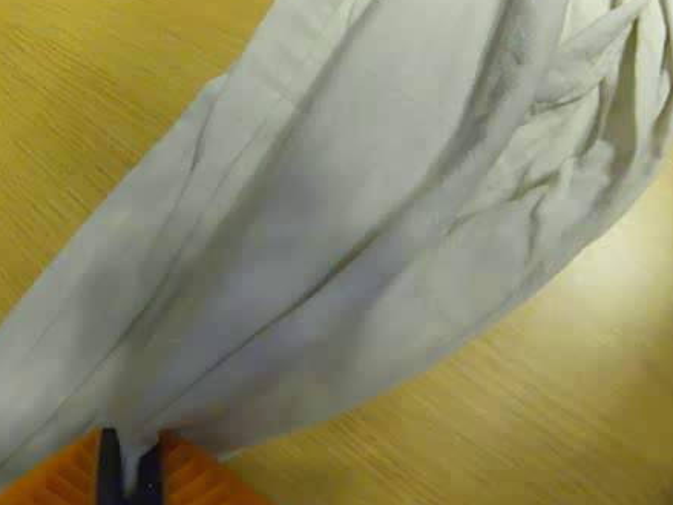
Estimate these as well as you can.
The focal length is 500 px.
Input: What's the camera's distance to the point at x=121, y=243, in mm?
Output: 213 mm
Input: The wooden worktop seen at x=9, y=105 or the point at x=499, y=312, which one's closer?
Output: The point at x=499, y=312
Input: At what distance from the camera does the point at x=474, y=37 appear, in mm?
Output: 210 mm
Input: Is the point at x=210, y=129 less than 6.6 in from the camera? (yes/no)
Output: No
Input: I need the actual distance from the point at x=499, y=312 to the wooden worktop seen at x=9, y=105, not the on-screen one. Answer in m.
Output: 0.316 m
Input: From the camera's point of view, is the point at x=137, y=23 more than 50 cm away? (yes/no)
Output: No
